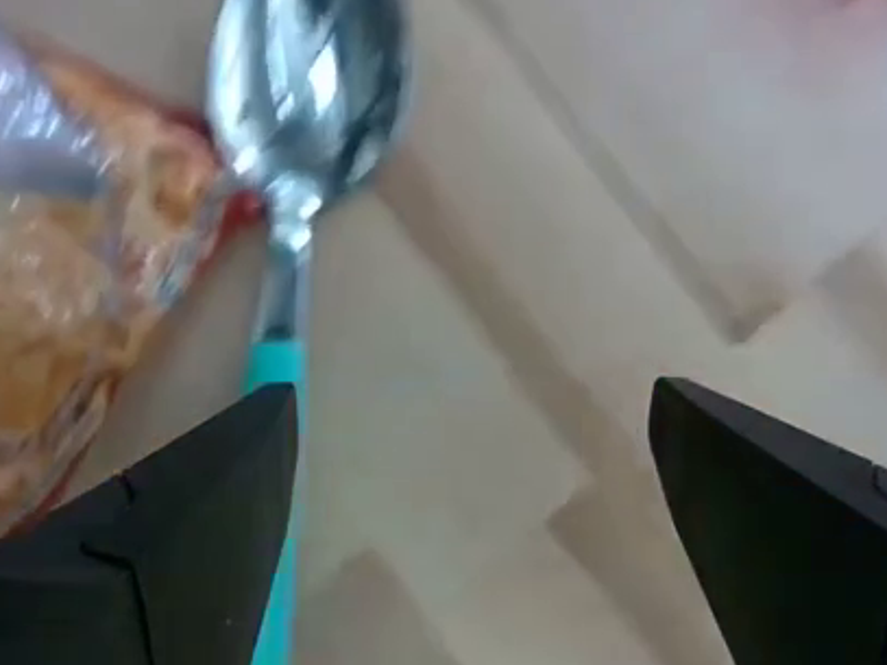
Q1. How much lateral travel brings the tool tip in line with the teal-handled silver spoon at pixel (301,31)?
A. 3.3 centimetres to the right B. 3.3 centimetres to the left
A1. B

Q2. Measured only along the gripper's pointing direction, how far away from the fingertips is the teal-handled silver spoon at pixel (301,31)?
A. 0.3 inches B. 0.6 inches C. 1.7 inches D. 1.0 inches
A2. C

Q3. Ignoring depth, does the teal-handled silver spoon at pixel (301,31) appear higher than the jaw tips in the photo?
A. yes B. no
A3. A

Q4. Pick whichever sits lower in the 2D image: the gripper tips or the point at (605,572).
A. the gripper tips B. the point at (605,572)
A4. B

